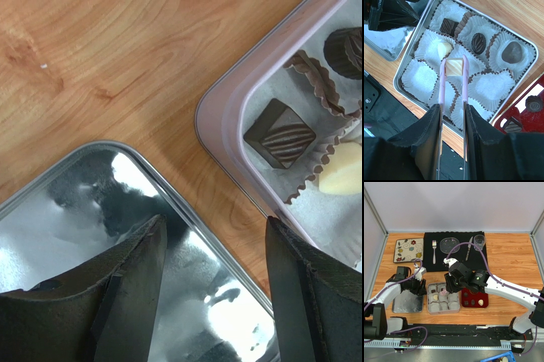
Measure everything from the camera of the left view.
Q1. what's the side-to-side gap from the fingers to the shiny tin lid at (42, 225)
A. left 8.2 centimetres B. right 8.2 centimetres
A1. A

